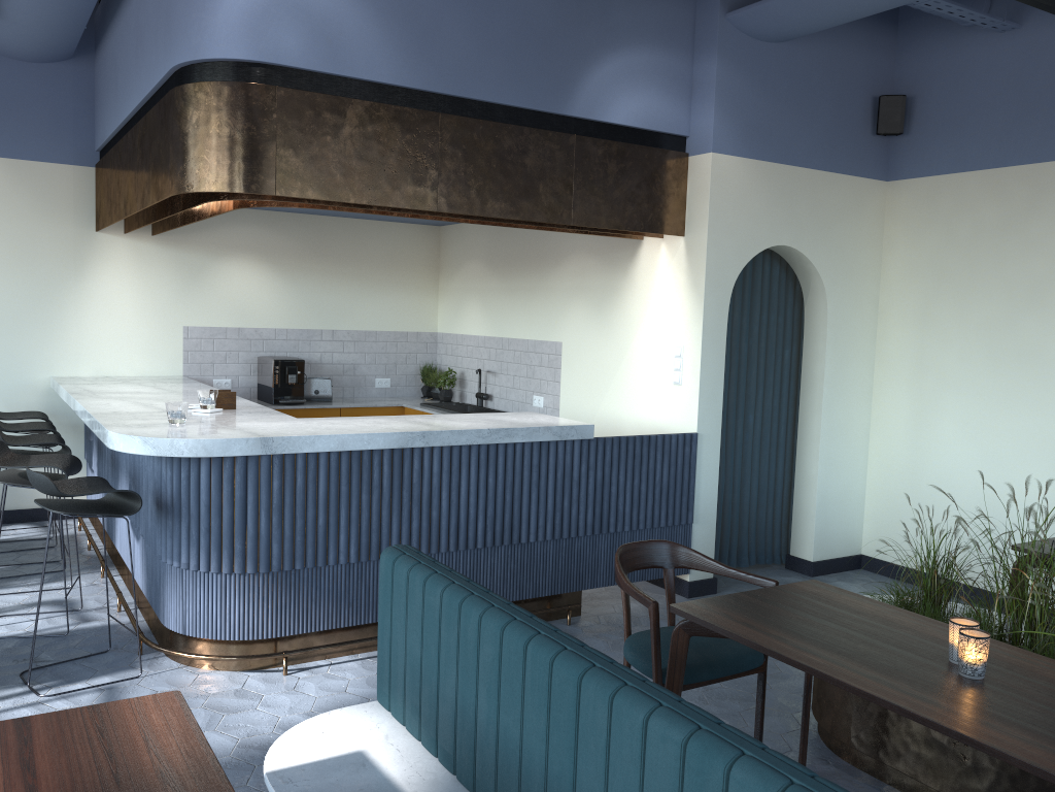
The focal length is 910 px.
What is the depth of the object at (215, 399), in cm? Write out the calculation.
Edges: (189, 405), (236, 405)
Physical span: about 25.9 cm
Apparent span = 236 - 189 = 47 px
Depth = focal length * physical span / apparent span = 910 * 25.9 / 47 = 501.5 cm
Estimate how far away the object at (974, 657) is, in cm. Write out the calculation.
Edges: (975, 628), (971, 679)
Physical span: about 14.0 cm
Apparent span = sqrt((975 - 971)^2 + (679 - 628)^2) = 51 px
Depth = focal length * physical span / apparent span = 910 * 14.0 / 51 = 249.8 cm
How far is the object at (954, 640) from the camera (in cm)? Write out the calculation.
Edges: (956, 616), (955, 664)
Physical span: about 13.3 cm
Apparent span = sqrt((956 - 955)^2 + (664 - 616)^2) = 48 px
Depth = focal length * physical span / apparent span = 910 * 13.3 / 48 = 252.1 cm
